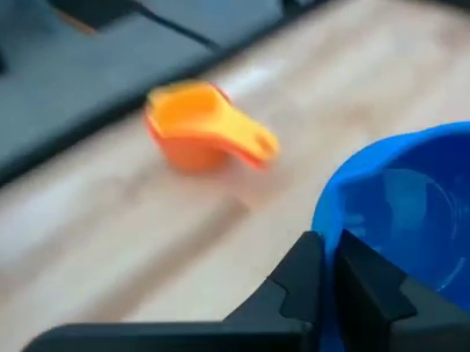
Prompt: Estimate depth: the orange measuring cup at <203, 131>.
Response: 13.6 inches

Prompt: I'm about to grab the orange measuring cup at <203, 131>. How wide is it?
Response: 4.0 inches

